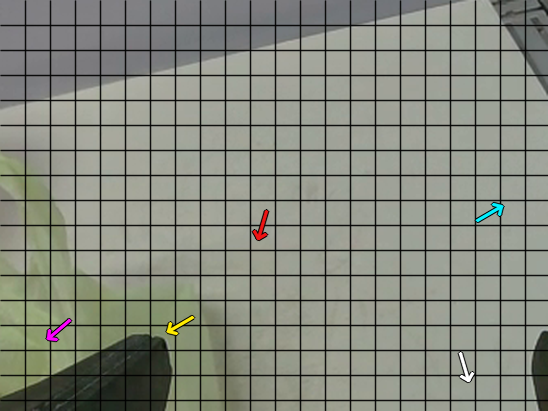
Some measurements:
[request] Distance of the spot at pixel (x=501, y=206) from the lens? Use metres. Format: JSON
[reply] {"answer_m": 0.498}
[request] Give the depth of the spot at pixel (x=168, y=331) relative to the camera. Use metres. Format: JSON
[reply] {"answer_m": 0.479}
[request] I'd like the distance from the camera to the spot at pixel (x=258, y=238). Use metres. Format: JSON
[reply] {"answer_m": 0.534}
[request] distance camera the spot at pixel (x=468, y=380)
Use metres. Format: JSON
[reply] {"answer_m": 0.401}
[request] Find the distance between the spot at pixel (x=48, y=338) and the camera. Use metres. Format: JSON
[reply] {"answer_m": 0.382}
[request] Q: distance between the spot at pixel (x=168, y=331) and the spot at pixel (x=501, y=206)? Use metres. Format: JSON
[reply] {"answer_m": 0.275}
